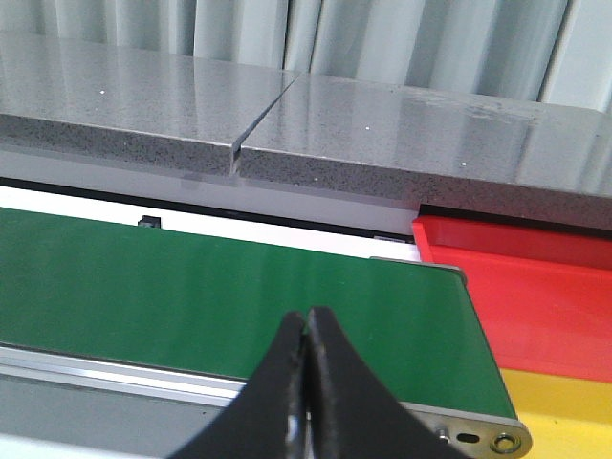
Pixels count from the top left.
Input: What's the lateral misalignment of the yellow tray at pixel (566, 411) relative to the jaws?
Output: right by 18.6 cm
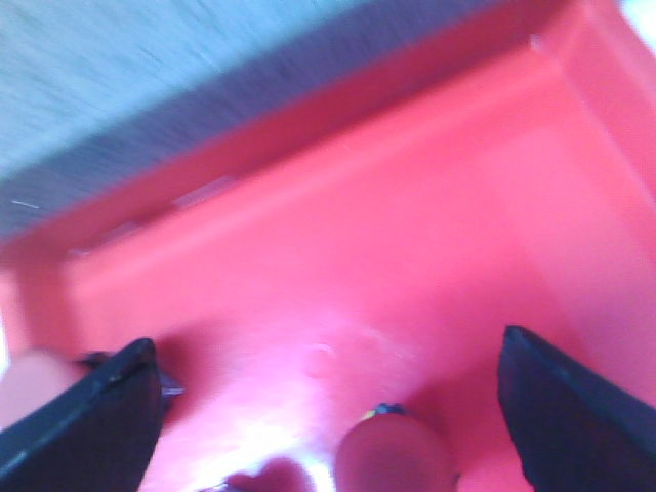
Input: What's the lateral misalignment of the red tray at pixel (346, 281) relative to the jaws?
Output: right by 0.7 cm
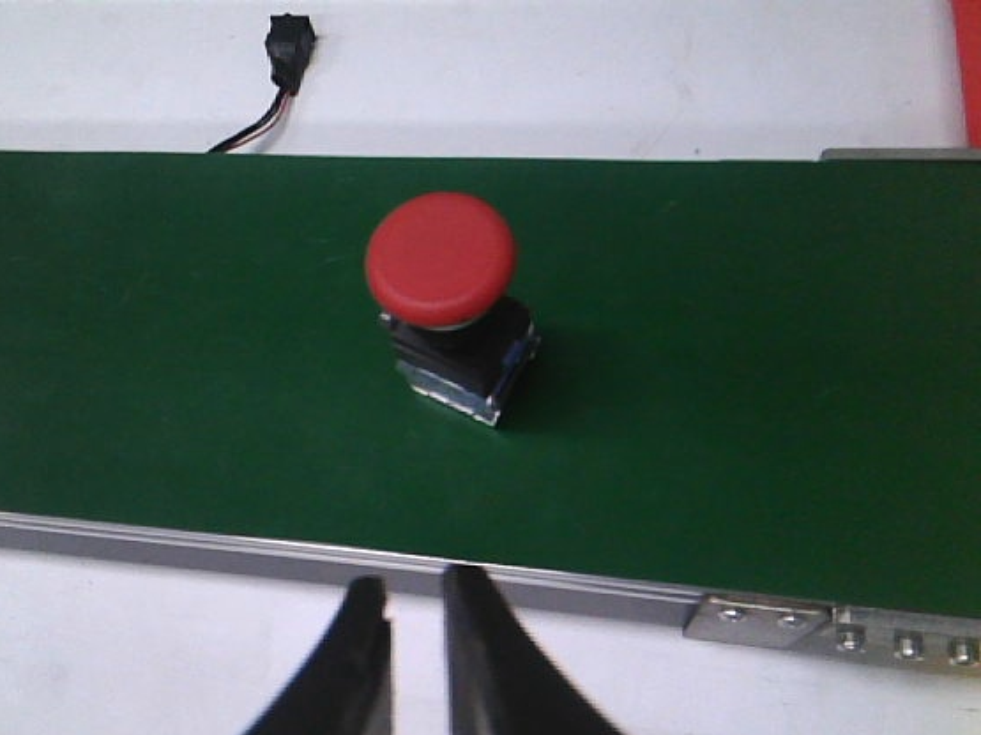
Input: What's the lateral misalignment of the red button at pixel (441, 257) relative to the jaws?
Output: right by 0.4 cm
